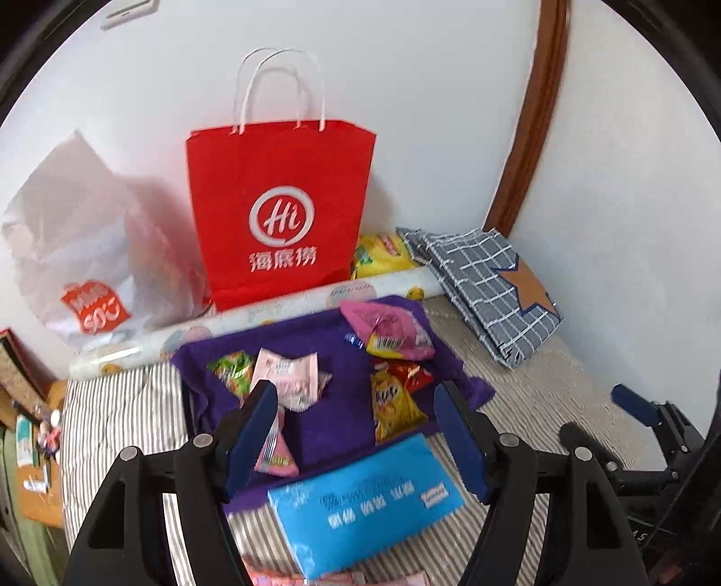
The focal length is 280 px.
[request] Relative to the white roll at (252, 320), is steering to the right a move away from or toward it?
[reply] away from
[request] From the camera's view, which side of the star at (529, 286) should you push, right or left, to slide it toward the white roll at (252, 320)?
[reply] right
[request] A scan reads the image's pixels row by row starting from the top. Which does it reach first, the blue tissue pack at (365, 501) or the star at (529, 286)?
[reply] the star
